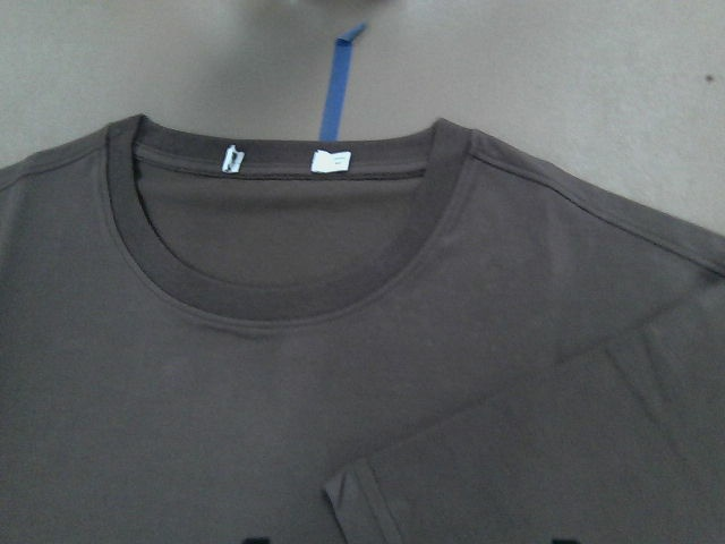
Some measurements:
The z-distance from the camera to the spot at pixel [337, 240] is 10.4 in.
The spot at pixel [389, 265] sits 10.1 in from the camera.
The z-distance from the camera to the spot at pixel [70, 466] is 9.9 in.
In this image, the depth of the spot at pixel [392, 338] is roughly 9.7 in.
Measured point to point, the spot at pixel [392, 338] and the spot at pixel [318, 287] are 1.7 in apart.
By my estimate, the spot at pixel [307, 197] is 10.7 in from the camera.
The segment joining the spot at pixel [389, 265] and the spot at pixel [41, 314] has a length of 7.3 in.
